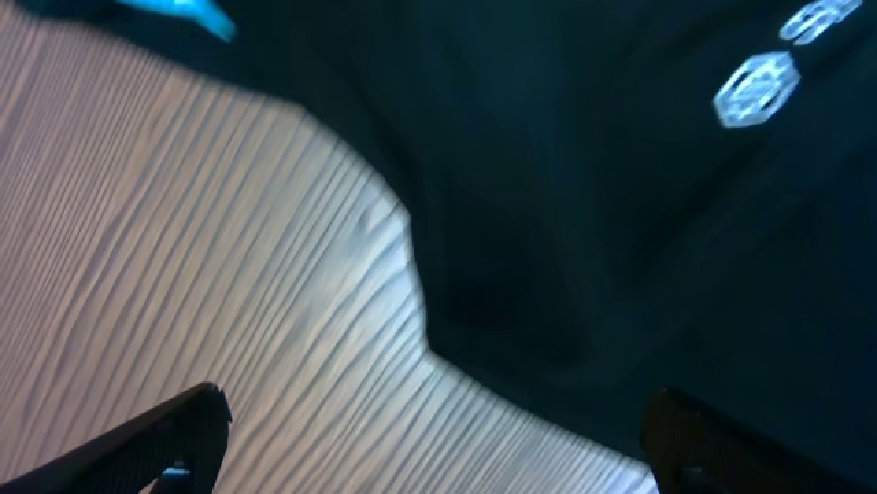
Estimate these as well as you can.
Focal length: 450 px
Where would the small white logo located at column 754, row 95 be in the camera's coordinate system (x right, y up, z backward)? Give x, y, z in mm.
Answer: (116, 54, -160)
